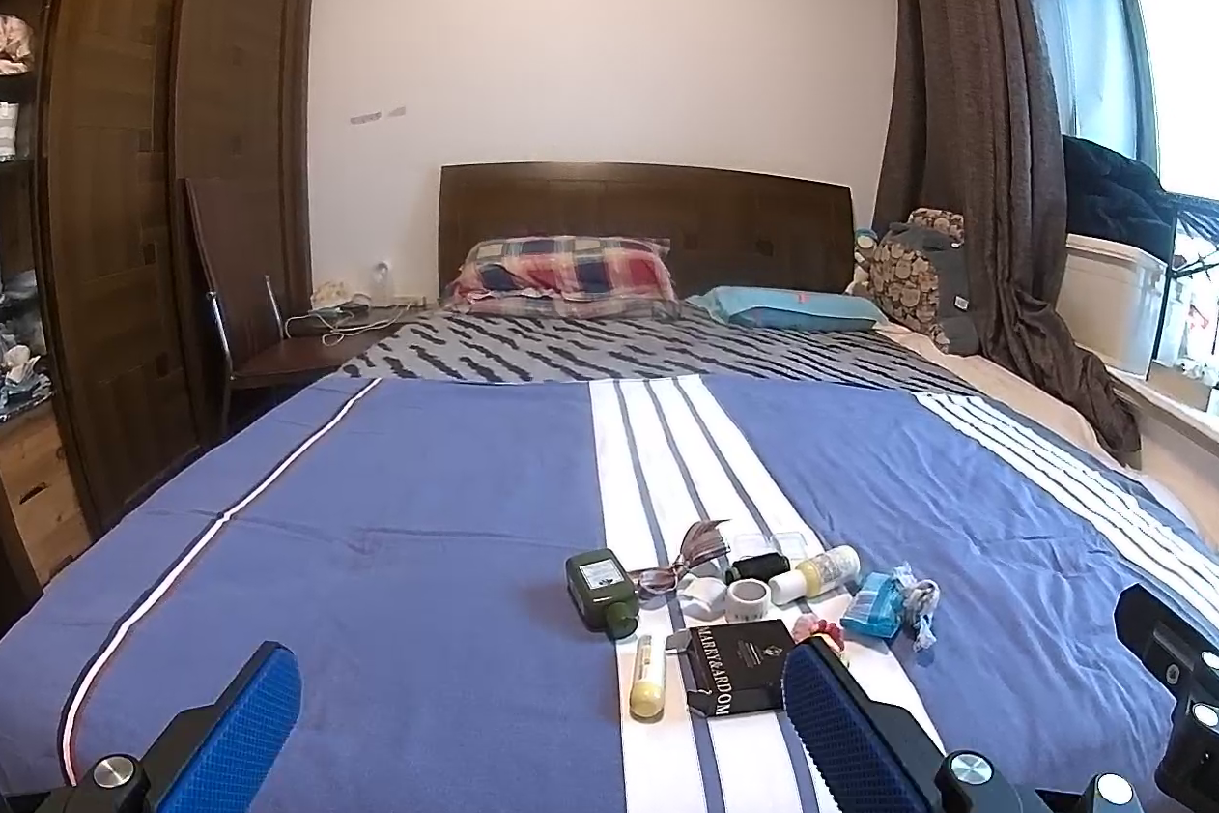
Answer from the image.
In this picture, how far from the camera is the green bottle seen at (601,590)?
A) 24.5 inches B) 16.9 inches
B) 16.9 inches
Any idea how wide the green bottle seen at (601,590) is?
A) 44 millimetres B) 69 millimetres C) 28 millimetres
A) 44 millimetres
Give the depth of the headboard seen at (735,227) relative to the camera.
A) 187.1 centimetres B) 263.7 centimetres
A) 187.1 centimetres
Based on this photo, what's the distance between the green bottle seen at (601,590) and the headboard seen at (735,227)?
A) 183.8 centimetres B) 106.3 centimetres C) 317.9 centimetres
A) 183.8 centimetres
